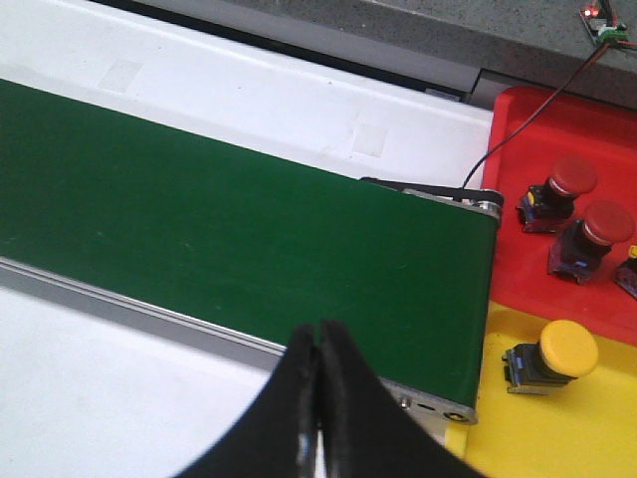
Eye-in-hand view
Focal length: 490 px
Question: To move the red tray @ (593, 131) closer to the middle of the picture, which way would it have to go, left or right?
Answer: left

Question: Trimming one side off the image so that the red button @ (573, 174) stays in, which side goes, the right or left?
Answer: left

